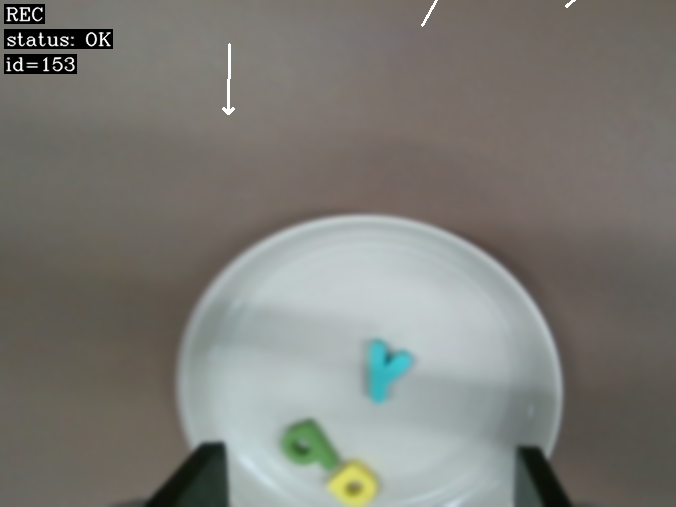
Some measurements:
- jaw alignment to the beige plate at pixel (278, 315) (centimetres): 6 left and 3 up
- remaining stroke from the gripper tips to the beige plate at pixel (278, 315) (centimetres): 10
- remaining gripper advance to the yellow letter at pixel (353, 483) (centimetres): 12
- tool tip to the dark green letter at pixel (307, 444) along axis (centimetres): 12
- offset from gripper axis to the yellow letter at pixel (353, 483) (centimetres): 2 left and 8 down
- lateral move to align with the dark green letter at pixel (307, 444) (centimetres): 5 left
